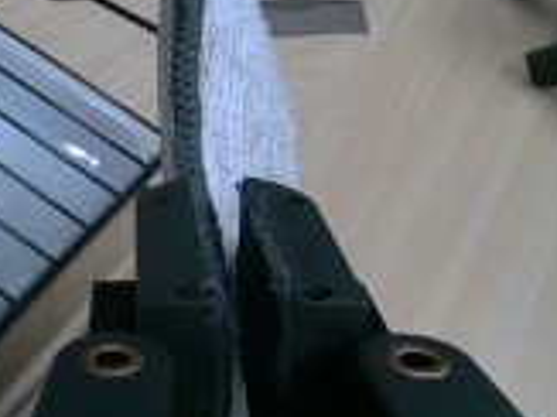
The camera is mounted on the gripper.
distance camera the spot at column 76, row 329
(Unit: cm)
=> Maybe 23.9 cm.
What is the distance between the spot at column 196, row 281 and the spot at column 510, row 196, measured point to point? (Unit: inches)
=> It's about 12.4 in.
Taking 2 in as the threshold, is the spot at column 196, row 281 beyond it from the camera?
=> yes
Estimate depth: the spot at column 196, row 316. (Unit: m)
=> Its depth is about 0.078 m.
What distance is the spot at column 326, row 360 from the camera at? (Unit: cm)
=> Somewhere near 8.1 cm.
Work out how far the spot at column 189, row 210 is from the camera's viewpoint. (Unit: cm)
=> 9.9 cm or so.
